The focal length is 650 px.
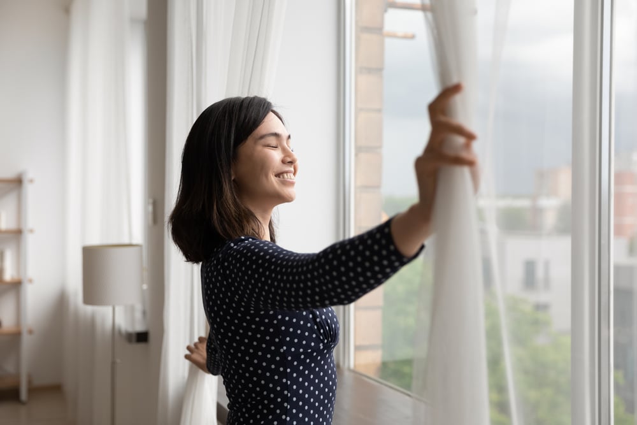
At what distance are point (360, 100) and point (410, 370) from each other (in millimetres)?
1171

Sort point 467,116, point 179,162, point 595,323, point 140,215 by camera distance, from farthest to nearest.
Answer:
1. point 140,215
2. point 179,162
3. point 595,323
4. point 467,116

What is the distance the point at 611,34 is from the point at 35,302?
5257 millimetres

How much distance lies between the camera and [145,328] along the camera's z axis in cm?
346

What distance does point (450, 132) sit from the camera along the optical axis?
2.77 ft

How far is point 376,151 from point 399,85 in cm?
32

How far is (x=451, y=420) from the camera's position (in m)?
0.94

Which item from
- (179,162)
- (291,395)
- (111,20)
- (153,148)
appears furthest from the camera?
(111,20)

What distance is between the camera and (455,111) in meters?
0.92

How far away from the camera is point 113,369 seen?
327cm

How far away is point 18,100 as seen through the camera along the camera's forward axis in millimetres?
5605

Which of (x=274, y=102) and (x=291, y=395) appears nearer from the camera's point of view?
(x=291, y=395)

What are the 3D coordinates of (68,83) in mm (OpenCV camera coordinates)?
(-2023, -1041, 5273)

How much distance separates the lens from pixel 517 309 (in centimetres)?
126

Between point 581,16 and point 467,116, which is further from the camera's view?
point 581,16

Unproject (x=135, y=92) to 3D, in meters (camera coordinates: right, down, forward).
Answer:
(-1.35, -0.89, 4.79)

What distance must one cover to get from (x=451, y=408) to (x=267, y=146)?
0.67m

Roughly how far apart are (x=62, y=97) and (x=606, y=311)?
17.4 feet

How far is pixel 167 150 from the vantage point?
260 cm

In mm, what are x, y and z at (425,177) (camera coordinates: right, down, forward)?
(147, -48, 895)

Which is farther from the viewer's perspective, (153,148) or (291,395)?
(153,148)

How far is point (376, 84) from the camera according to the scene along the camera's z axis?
278 cm

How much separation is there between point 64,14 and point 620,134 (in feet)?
17.6
